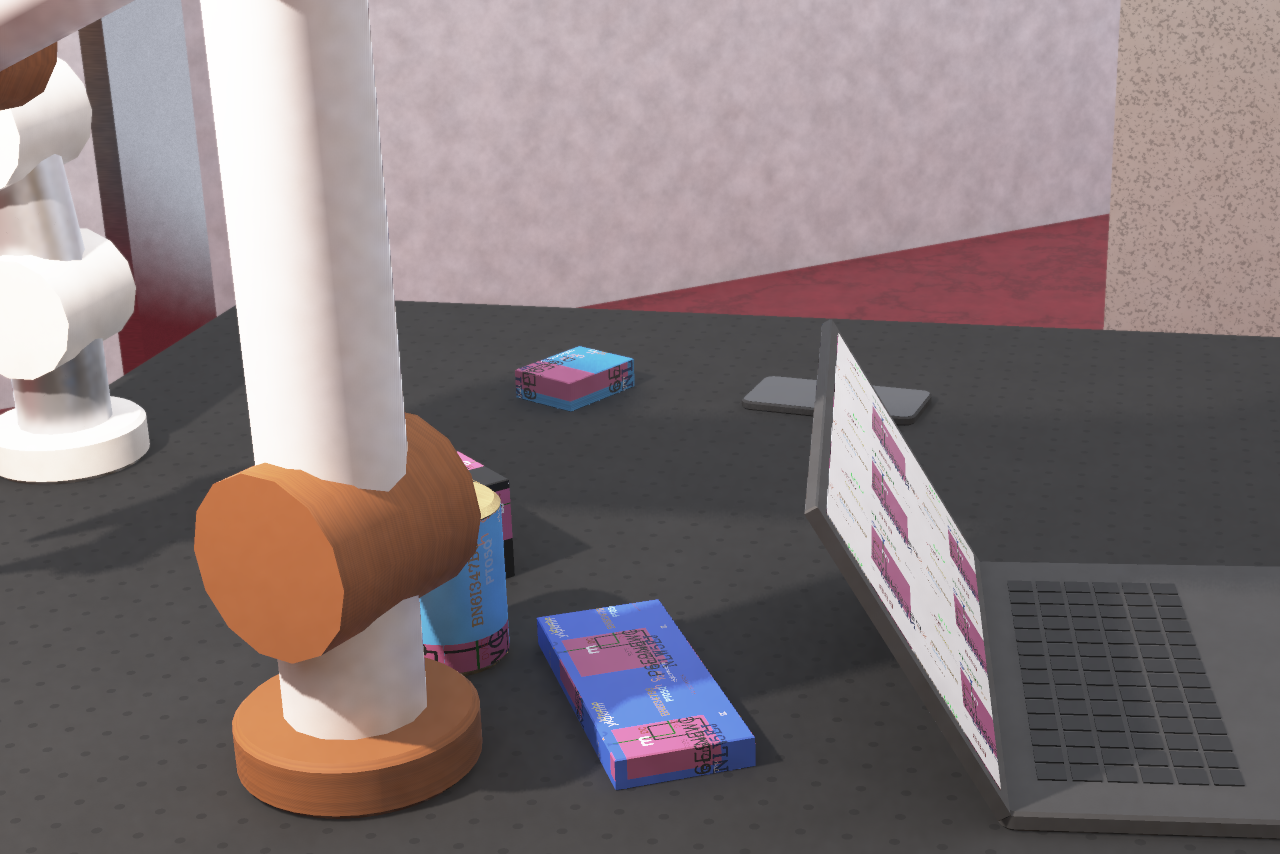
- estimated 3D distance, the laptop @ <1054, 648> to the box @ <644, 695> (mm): 265
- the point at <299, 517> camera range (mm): 1001
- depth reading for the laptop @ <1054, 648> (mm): 1198
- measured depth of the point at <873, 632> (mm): 1257
